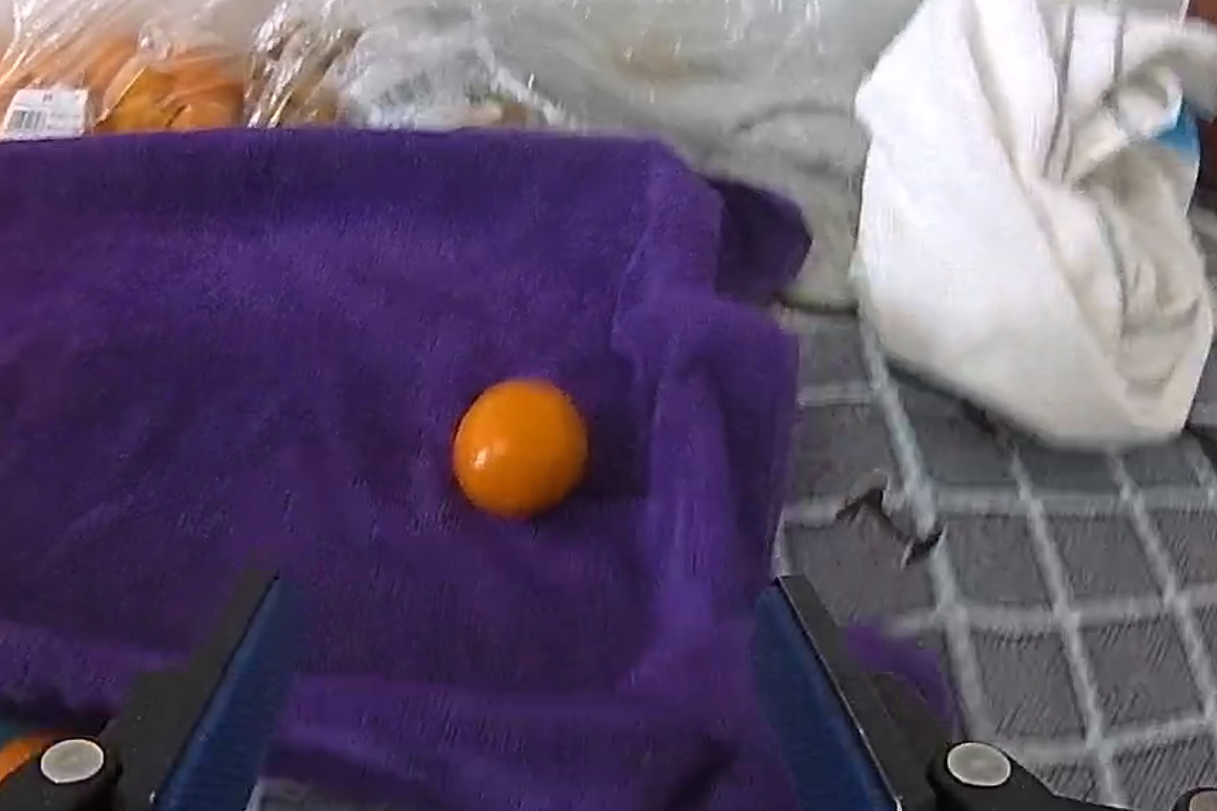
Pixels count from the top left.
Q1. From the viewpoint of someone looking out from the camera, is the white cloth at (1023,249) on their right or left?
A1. right

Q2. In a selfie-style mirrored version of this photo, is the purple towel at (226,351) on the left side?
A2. no

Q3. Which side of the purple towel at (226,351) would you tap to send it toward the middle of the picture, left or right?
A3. left

